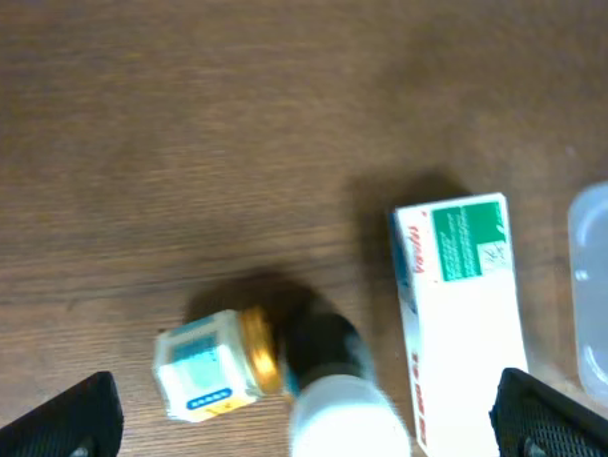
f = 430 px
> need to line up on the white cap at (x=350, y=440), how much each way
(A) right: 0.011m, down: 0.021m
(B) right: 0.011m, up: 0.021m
(A) right: 0.011m, down: 0.021m
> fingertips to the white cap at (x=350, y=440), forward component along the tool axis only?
0.005m
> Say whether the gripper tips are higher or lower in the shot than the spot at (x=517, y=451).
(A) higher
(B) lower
(A) higher
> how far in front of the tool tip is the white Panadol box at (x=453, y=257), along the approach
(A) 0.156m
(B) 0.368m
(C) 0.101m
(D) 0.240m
(C) 0.101m
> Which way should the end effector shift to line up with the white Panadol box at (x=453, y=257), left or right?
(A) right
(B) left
(A) right
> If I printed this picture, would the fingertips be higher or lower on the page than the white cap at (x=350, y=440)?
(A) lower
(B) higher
(B) higher
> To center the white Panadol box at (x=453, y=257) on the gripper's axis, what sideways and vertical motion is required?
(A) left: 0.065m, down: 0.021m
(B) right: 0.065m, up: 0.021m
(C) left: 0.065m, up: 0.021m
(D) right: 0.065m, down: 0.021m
(D) right: 0.065m, down: 0.021m
